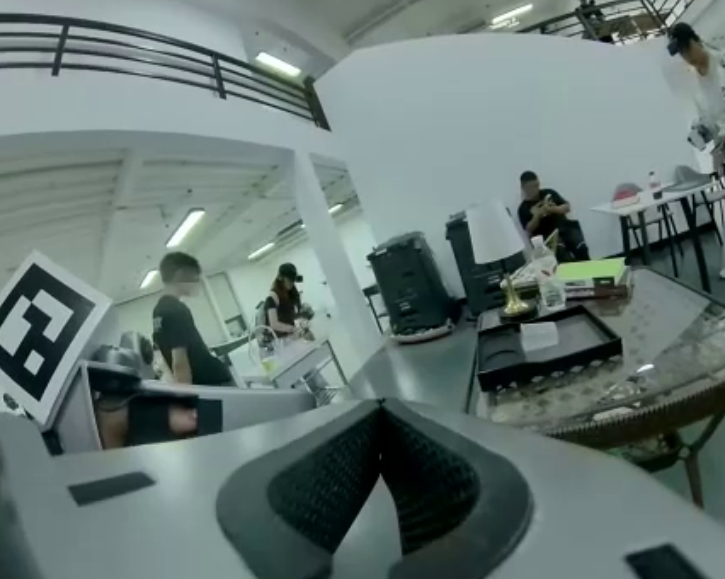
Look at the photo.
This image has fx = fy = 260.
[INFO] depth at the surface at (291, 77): 317 centimeters
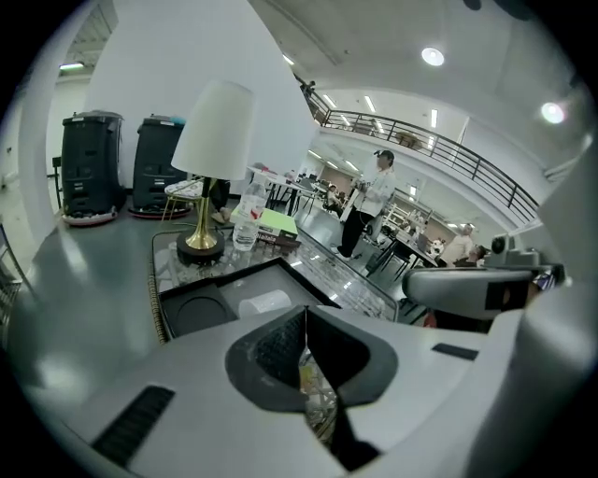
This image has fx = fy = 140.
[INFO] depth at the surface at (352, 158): 422 centimeters
